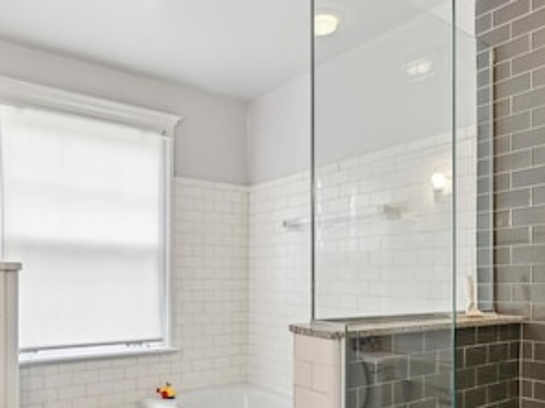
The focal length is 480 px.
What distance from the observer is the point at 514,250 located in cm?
217

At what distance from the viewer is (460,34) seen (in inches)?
94.6

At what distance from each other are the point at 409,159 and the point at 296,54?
1.59 m

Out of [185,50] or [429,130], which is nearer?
[429,130]

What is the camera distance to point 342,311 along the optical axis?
1.60 m

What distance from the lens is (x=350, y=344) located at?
1.40m

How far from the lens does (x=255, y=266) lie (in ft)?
12.0

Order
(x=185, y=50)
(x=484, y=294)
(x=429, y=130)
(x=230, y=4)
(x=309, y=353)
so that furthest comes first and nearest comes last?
(x=185, y=50), (x=230, y=4), (x=484, y=294), (x=429, y=130), (x=309, y=353)

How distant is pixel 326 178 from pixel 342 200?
11 cm

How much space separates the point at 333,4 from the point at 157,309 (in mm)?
2266

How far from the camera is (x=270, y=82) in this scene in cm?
361

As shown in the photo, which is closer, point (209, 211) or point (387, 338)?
point (387, 338)

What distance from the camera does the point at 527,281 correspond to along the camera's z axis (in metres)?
2.10

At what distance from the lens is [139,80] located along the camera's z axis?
344 cm

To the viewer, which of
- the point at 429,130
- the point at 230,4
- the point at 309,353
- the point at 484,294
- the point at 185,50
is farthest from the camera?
the point at 185,50

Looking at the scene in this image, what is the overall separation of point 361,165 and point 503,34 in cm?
106

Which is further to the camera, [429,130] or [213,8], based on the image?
[213,8]

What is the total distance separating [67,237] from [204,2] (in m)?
1.60

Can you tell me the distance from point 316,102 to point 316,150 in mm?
178

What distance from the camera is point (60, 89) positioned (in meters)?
3.08

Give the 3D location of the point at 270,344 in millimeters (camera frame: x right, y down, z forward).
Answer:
(-15, 1044, 3402)

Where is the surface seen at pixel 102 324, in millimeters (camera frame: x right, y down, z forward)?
(-1130, 807, 3057)

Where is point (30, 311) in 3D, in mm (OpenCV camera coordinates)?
(-1474, 661, 2800)
